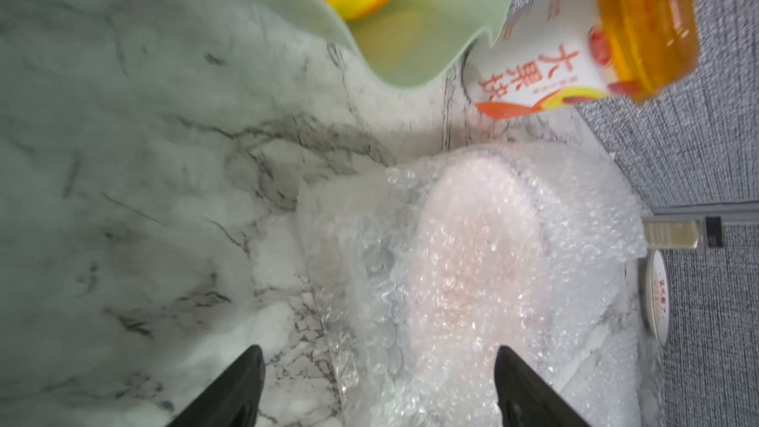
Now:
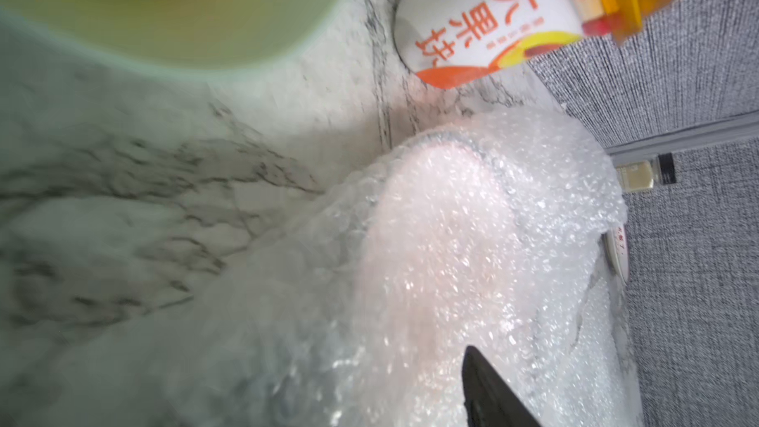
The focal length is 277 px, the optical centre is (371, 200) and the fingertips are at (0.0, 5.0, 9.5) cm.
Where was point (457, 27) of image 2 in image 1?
[512, 75]
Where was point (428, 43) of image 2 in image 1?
[488, 83]
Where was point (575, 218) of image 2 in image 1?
[596, 242]
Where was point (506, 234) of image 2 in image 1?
[531, 241]
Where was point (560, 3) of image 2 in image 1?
[589, 69]
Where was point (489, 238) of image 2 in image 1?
[516, 239]
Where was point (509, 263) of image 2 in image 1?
[531, 264]
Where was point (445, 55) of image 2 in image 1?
[500, 93]
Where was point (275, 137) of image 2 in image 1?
[378, 130]
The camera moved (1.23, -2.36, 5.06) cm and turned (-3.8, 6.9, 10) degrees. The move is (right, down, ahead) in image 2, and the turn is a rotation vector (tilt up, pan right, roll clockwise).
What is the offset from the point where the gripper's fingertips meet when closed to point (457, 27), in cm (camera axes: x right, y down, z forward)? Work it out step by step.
Same point in image 1: (512, 75)
Lens distortion: small
With the camera's turn undone = (512, 75) rotated by (3.8, -6.9, -10) degrees = (452, 39)
Disparity in y = 39 - 27 = 12 px
Pixels from centre = 39 - 200 = -161 px
Depth = (focal length * move down - pixels from centre * move ahead) / disparity = (277 * (-2.36) - (-161) * 5.06) / 12 = (-653.72 - (-814.66)) / 12 = 160.94 / 12 = 13.4 cm
Right of the camera ~ 4.2 cm
Down from the camera ~ -7.8 cm
From the fingertips = (right, down, depth) - fingertips = (4.2, -7.8, 13.4) - (0.0, 5.0, 9.5) = (4.2, -12.8, 3.9) cm
Between the fingers? no
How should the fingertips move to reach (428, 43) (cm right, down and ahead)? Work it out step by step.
Same point in image 1: (488, 83)
Lens distortion: small
With the camera's turn undone = (488, 83) rotated by (3.8, -6.9, -10) degrees = (431, 50)
Disparity in y = 50 - 43 = 7 px, too small to triangulate
Estimated depth ~ 14.7 cm
Right of the camera ~ 3.0 cm
Down from the camera ~ -7.8 cm
From the fingertips = (right, down, depth) - fingertips = (3.0, -7.8, 14.7) - (0.0, 5.0, 9.5) = (3.0, -12.8, 5.2) cm
Between the fingers? no
